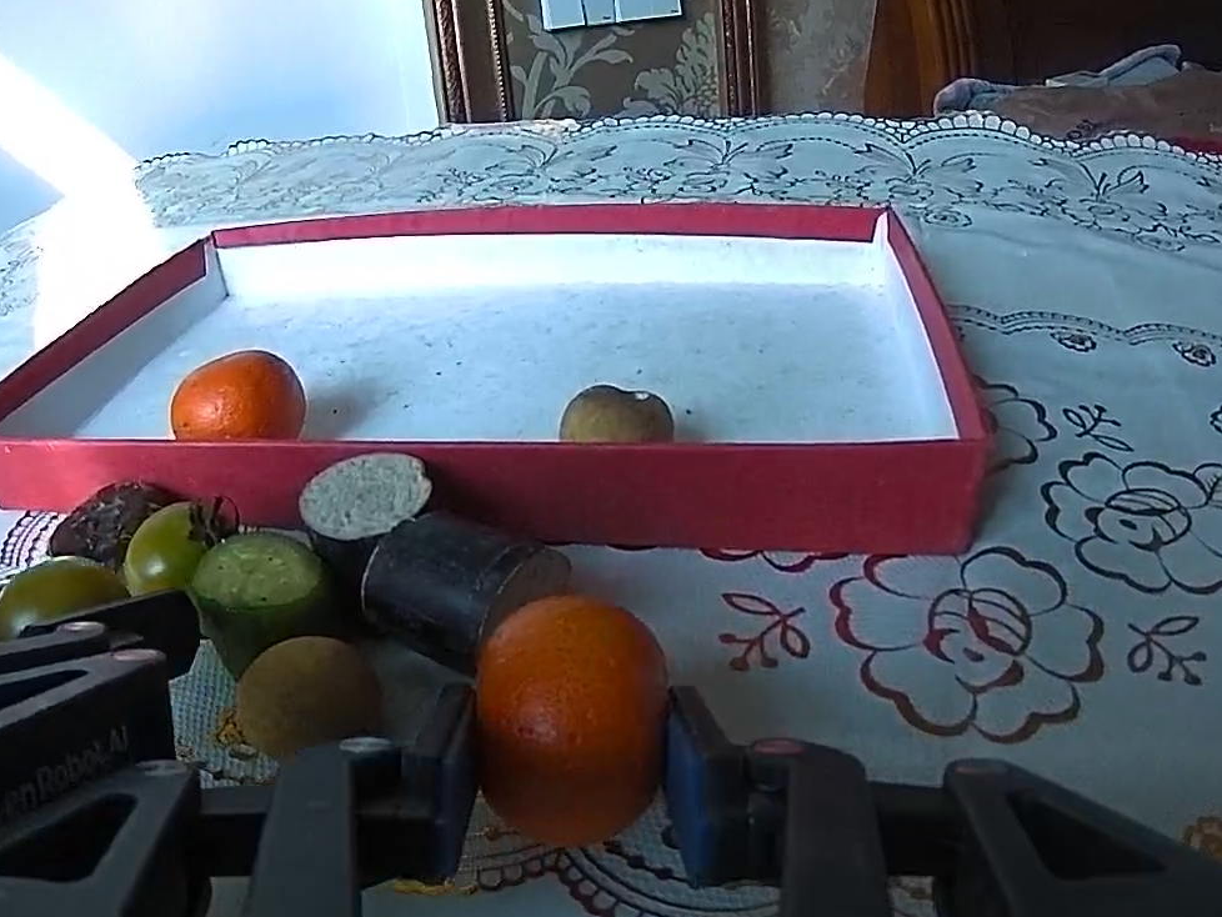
Cutting the print down the middle and keeping only the right piece, would you still have most of the green fruit seen at (x=64, y=585)?
Answer:
no
Moving leftward in the image from the green fruit seen at (x=64, y=585), is the gripper heading away from or toward the orange seen at (x=570, y=676)?
Answer:
away from
